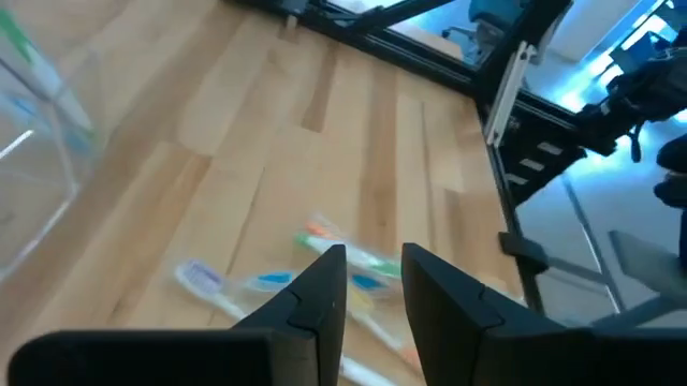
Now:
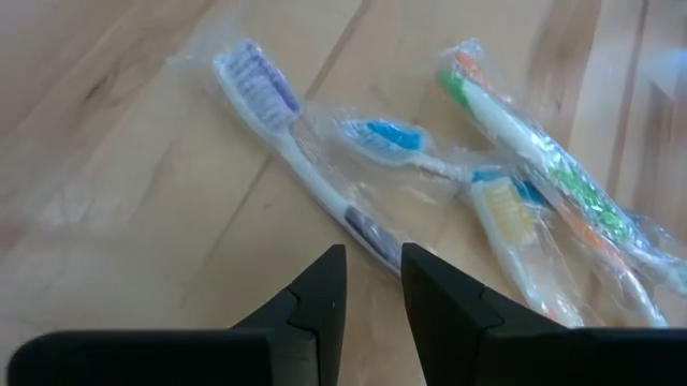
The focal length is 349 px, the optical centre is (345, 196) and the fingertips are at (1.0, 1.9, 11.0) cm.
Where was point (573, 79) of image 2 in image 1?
[391, 206]
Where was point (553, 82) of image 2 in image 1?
[377, 211]
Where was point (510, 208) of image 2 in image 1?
[356, 295]
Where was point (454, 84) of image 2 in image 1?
[303, 240]
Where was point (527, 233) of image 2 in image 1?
[367, 304]
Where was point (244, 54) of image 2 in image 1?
[189, 266]
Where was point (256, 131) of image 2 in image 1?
[202, 298]
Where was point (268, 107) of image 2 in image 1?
[206, 285]
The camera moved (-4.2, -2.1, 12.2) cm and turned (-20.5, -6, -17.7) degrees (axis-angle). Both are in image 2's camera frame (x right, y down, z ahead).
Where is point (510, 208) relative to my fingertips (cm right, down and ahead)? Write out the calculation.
In image 1: (356, 295)
Lens distortion: small
With the camera's turn undone = (356, 295) rotated by (20.5, 6, 17.7) degrees = (381, 174)
Parallax in x = 381 - 510 = -129 px
Pixels from centre = 381 - 345 = 36 px
Depth = (focal length * move right - pixels from centre * move ahead) / parallax = (349 * (-4.2) - 36 * 12.2) / (-129) = (-1465.8 - 439.2) / (-129) = -1905 / (-129) = 14.8 cm
Right of the camera = (x - centre x) * depth / focal length = (510 - 345) * 14.8 / 349 = 7.0 cm
Down from the camera = (y - centre y) * depth / focal length = (208 - 196) * 14.8 / 349 = 0.5 cm
Offset = (right, down, depth) - fingertips = (7.0, 0.5, 14.8) - (1.0, 1.9, 11.0) = (6.0, -1.4, 3.8) cm
If I closed now, would that point be between the fingertips? no
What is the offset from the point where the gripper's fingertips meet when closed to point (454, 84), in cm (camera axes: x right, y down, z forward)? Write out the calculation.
In image 1: (303, 240)
Lens distortion: small
With the camera's turn undone = (303, 240) rotated by (20.5, 6, 17.7) degrees = (347, 106)
Parallax in x = 347 - 454 = -107 px
Pixels from centre = 347 - 345 = 2 px
Depth = (focal length * move right - pixels from centre * move ahead) / parallax = (349 * (-4.2) - 2 * 12.2) / (-107) = (-1465.8 - 24.4) / (-107) = -1490.2 / (-107) = 13.9 cm
Right of the camera = (x - centre x) * depth / focal length = (454 - 345) * 13.9 / 349 = 4.3 cm
Down from the camera = (y - centre y) * depth / focal length = (84 - 196) * 13.9 / 349 = -4.5 cm
Offset = (right, down, depth) - fingertips = (4.3, -4.5, 13.9) - (1.0, 1.9, 11.0) = (3.3, -6.4, 2.9) cm
If I closed now, would that point be between the fingertips? no
